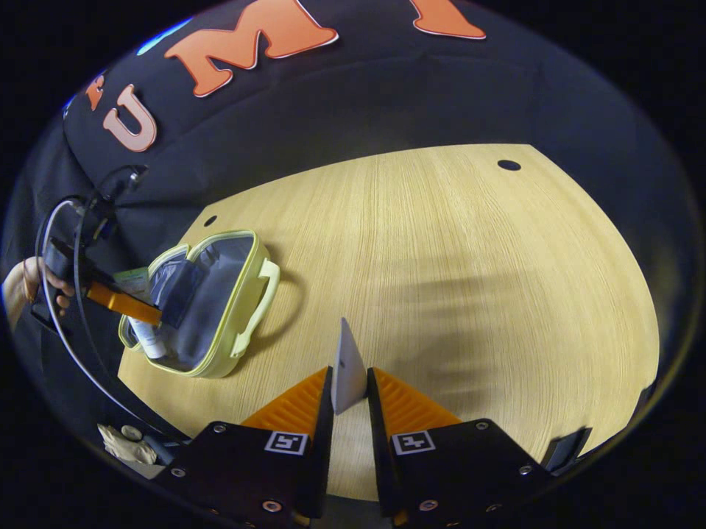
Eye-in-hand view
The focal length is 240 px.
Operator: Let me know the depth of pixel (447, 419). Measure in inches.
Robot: 3.1 inches.
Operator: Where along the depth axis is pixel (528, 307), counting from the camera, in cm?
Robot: 23.3 centimeters.
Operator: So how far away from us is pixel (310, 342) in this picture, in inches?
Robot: 11.6 inches.
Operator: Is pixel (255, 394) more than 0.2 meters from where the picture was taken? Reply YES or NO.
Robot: YES.
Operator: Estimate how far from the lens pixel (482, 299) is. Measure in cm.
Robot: 26.3 centimeters.
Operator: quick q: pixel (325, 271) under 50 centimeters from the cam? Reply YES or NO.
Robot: YES.
